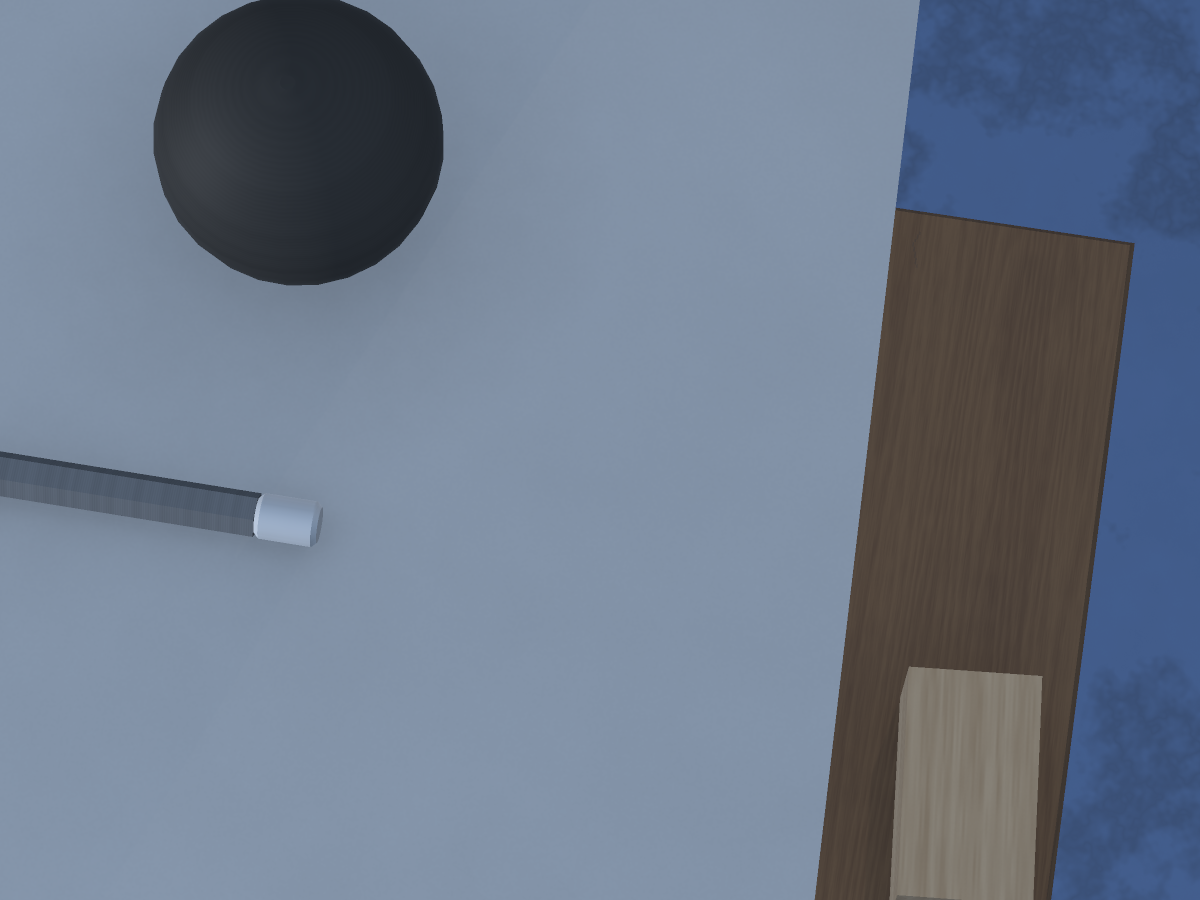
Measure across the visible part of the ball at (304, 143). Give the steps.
Physical size ≈ 5.5 cm
Edges: (154, 143), (442, 143)
Apparent size = 442 - 154 = 288 px
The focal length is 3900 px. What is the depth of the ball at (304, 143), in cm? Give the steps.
Depth = focal length × physical size / apparent size = 3900 × 5.5 / 288 = 74.5 cm
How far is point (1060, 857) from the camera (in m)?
2.358
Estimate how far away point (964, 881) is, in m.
1.426
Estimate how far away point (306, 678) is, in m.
0.760
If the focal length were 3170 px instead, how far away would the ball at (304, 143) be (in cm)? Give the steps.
Depth = focal length × physical size / apparent size = 3170 × 5.5 / 288 = 60.5 cm
